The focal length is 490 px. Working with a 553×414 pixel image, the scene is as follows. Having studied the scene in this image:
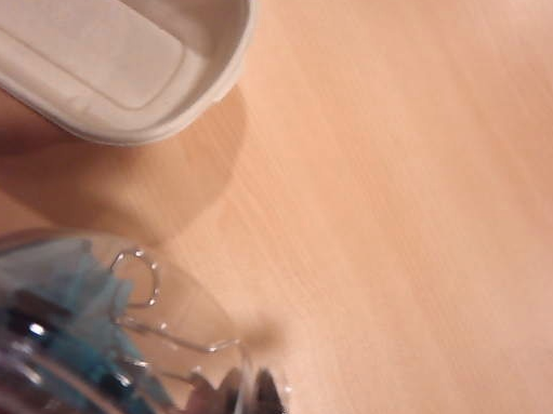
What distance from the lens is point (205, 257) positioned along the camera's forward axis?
261 mm

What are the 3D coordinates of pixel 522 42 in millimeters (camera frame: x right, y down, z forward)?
(167, -112, 328)

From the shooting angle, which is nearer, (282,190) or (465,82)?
(282,190)

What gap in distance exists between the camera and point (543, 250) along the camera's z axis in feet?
0.995

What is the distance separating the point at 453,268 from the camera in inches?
11.37

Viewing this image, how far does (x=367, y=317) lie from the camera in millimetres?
273

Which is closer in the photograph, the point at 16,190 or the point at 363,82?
the point at 16,190

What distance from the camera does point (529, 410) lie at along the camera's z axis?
0.928 feet

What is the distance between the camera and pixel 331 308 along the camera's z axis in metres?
0.270

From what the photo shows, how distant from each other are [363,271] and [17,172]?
18.8cm

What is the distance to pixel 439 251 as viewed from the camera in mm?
289

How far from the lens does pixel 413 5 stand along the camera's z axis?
12.45 inches

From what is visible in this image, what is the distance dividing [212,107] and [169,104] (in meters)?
0.024

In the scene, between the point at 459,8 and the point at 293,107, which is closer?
the point at 293,107

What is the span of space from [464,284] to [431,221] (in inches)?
1.64

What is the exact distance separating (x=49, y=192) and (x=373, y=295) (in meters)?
0.180

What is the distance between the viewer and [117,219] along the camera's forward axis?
25.6cm

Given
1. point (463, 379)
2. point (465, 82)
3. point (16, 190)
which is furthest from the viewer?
point (465, 82)

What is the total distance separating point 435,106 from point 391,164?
51mm

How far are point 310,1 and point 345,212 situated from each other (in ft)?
0.438

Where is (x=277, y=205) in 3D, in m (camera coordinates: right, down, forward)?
(0.001, -0.001, 0.274)

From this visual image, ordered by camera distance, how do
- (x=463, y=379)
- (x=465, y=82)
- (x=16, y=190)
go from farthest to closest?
1. (x=465, y=82)
2. (x=463, y=379)
3. (x=16, y=190)

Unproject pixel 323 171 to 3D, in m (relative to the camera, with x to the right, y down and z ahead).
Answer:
(0.027, -0.021, 0.283)
